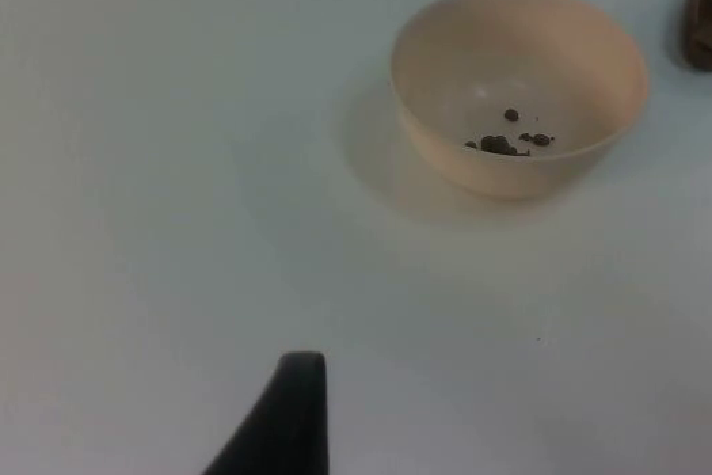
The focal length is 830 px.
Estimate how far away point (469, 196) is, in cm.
50.0
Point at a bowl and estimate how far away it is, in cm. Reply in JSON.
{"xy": [486, 52], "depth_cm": 54.0}
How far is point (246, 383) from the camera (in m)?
0.425
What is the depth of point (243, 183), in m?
0.511
